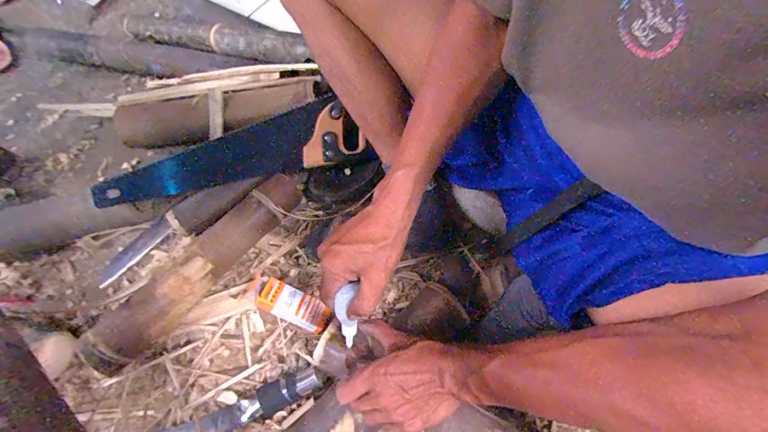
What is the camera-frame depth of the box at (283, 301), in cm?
51.9
